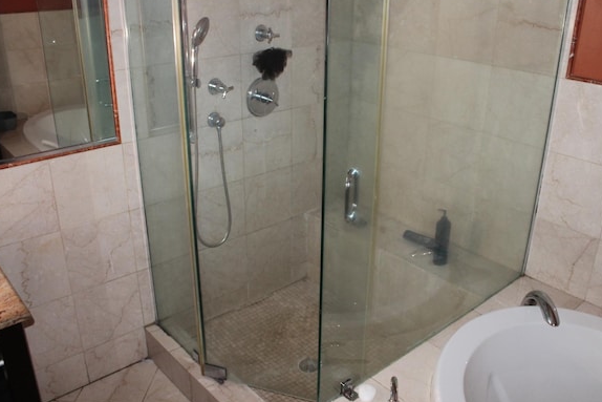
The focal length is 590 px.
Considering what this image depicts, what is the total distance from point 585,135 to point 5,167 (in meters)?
1.94

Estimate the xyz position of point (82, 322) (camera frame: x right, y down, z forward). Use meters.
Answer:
(-0.82, 0.46, 2.25)

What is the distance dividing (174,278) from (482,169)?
1224 millimetres

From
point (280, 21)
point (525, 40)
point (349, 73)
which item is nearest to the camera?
point (349, 73)

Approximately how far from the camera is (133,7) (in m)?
1.94

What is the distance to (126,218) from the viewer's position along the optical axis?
2231 millimetres

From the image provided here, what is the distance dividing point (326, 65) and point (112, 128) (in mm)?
971

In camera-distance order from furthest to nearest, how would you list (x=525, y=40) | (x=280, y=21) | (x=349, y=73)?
1. (x=280, y=21)
2. (x=525, y=40)
3. (x=349, y=73)

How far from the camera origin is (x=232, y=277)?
7.92 ft

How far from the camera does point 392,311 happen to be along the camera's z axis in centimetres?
194

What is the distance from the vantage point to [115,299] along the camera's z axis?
7.60 feet

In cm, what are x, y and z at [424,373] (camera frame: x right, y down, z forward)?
(38, 54, 185)

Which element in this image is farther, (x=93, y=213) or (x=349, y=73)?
(x=93, y=213)

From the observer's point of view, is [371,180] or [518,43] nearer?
[371,180]

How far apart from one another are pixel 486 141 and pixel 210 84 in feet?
3.39

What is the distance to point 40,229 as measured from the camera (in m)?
2.03

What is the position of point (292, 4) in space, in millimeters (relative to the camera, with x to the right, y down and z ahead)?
(-36, -797, 2405)

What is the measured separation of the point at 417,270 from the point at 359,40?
2.87 ft

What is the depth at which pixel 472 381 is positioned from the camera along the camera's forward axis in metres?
1.75

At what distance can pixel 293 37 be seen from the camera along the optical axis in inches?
96.4

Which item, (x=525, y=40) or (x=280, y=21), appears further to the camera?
(x=280, y=21)

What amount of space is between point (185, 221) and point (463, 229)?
1021 mm

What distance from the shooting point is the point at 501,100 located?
6.92ft
